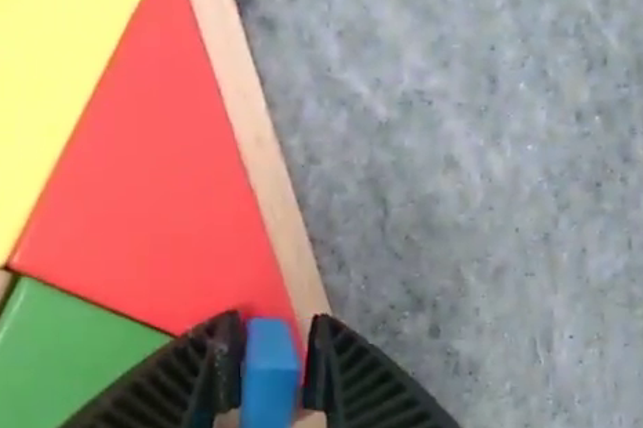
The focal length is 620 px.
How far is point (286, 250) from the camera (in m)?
0.14
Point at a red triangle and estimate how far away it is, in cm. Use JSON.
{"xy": [146, 227], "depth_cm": 12.9}
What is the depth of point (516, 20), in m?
0.18
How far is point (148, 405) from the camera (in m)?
0.10
